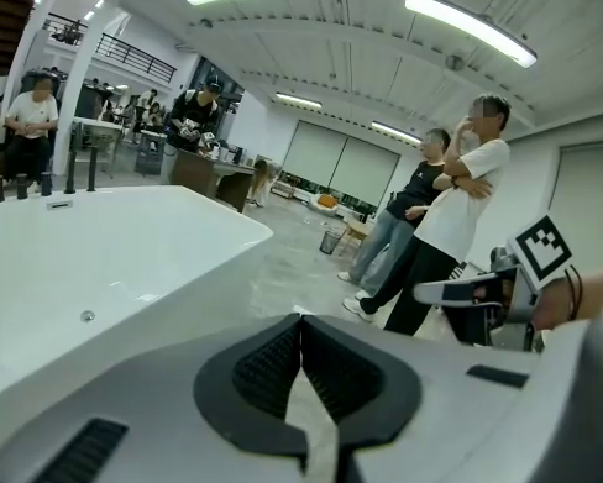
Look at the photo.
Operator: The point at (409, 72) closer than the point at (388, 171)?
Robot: yes
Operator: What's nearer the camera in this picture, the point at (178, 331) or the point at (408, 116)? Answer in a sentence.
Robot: Weighing the point at (178, 331) against the point at (408, 116) for camera distance, the nearer is the point at (178, 331).
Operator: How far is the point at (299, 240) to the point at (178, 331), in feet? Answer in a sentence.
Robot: The estimated distance from the point at (178, 331) to the point at (299, 240) is 8 feet.
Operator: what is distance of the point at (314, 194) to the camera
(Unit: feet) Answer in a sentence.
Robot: The distance from the camera to the point at (314, 194) comes out to 18 feet.
